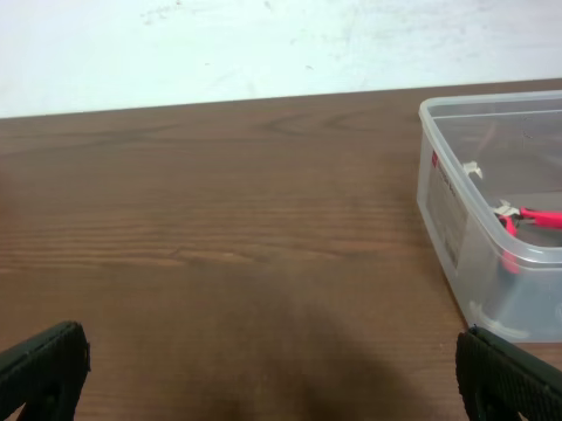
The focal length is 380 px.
By how much should the gripper move forward to bring its tips level with the container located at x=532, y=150?
(A) 15.1 centimetres
(B) 25.8 centimetres
Answer: B
In this picture, the container is left of the gripper or right?
(A) left
(B) right
Answer: B
